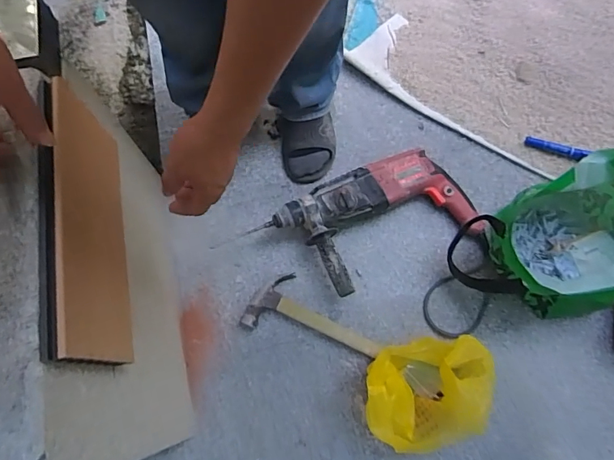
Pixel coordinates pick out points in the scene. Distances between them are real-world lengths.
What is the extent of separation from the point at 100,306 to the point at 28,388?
0.363 feet

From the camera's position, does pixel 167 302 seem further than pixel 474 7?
No

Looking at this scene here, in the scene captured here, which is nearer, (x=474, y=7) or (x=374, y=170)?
(x=374, y=170)

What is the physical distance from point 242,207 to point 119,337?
482mm

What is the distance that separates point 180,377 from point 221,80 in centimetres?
59.0

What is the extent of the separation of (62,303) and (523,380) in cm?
79.3

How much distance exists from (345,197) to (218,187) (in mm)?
389

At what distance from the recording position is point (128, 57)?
3.777ft

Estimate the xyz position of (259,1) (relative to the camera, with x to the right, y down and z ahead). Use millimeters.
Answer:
(-36, -176, 343)

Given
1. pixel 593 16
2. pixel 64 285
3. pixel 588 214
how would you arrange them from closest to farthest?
pixel 64 285 → pixel 588 214 → pixel 593 16

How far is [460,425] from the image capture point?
666 mm

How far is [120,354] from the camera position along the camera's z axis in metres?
0.49

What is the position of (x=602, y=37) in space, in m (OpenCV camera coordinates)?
(0.694, -0.452, 1.041)

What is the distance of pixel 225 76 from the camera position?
1.306 ft

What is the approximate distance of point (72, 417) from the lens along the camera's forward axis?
424mm

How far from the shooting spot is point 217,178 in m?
0.48

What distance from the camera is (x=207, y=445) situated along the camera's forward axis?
80.1cm

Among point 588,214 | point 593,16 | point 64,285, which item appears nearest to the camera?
point 64,285

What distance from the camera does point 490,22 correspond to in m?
1.07

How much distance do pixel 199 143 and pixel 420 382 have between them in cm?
57.3

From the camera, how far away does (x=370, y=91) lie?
103.3 centimetres

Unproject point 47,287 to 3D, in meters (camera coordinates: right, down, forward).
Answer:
(-0.240, 0.053, 0.410)

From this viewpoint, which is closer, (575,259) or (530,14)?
(575,259)
